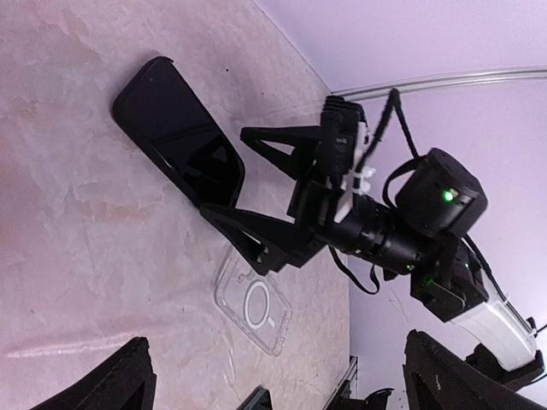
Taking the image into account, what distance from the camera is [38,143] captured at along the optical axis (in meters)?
0.134

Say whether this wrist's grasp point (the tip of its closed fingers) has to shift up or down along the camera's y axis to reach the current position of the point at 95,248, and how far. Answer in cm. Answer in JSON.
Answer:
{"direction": "up", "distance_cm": 2.3}

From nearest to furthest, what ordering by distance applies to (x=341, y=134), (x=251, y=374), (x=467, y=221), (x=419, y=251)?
(x=341, y=134) < (x=467, y=221) < (x=419, y=251) < (x=251, y=374)

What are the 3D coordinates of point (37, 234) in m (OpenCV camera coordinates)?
(-0.132, 0.016, 0.132)

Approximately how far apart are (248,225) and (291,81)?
35.7cm

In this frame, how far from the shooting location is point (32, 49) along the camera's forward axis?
0.407 feet

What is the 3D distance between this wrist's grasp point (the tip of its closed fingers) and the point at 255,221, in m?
0.137

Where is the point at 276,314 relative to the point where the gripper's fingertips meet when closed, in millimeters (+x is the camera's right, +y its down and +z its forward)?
(1, 89, 275)

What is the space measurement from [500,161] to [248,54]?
0.666 meters

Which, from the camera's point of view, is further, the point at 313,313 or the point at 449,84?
the point at 449,84

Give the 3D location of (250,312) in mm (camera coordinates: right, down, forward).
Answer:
(-26, 117, 317)

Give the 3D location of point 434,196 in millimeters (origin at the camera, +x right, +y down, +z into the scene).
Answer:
(129, -7, 221)

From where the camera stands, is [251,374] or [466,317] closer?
[466,317]

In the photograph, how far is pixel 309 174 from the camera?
26.9 cm

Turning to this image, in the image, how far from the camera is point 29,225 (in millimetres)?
128

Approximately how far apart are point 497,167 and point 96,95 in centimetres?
81.9

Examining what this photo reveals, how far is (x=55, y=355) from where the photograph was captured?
0.128m

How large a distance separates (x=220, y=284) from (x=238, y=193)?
92 millimetres

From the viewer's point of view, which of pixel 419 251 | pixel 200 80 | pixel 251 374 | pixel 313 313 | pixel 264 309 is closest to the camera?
pixel 419 251

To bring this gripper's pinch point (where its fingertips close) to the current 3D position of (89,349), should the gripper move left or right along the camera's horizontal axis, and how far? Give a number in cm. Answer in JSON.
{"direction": "left", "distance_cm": 11.7}

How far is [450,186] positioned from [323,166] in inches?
4.13

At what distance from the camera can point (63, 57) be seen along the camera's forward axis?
0.146 m

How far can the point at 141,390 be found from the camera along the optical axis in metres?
0.083

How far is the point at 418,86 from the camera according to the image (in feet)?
2.327

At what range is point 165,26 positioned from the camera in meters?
0.230

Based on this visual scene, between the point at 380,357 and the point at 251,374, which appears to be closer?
the point at 251,374

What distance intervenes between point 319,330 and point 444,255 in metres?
0.343
